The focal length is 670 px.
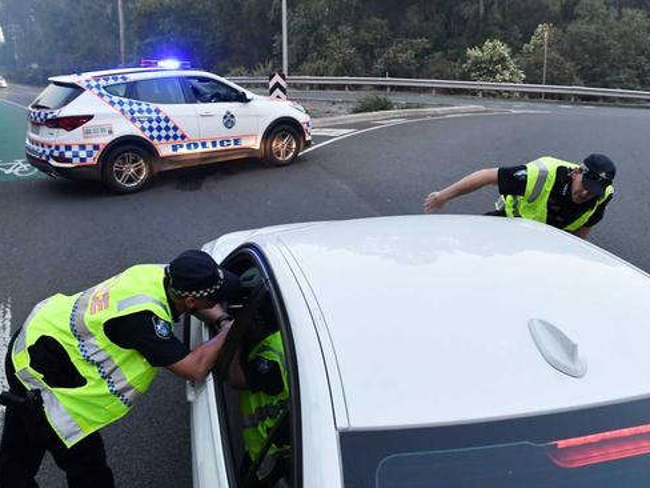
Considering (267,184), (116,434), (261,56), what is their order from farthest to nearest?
(261,56)
(267,184)
(116,434)

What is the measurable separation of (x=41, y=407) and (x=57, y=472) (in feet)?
3.39

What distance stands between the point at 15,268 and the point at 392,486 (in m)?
5.65

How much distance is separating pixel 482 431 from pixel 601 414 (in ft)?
1.01

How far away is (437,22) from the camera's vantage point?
45221 mm

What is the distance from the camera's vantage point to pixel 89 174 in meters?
9.03

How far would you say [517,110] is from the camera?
20687mm

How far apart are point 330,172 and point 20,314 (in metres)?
5.87

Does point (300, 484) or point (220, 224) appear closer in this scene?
point (300, 484)

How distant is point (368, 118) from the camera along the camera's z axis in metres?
18.0

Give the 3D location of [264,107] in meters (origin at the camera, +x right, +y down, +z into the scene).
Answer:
(-0.97, -2.18, 10.66)

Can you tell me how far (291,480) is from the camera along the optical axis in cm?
173

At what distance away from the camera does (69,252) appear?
6700mm

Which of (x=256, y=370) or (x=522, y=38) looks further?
(x=522, y=38)

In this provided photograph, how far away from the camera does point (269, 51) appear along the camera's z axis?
53286 millimetres

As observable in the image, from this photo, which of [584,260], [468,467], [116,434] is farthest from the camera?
[116,434]

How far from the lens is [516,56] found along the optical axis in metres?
39.8

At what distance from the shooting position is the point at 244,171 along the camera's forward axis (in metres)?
10.8

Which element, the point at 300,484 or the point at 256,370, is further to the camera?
the point at 256,370

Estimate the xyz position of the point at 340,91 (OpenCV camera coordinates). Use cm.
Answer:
(73, -731, 3192)

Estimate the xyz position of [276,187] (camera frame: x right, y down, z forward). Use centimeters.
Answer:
(-69, -80, 947)

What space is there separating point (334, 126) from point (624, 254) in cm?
1063

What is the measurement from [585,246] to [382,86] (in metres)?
27.8
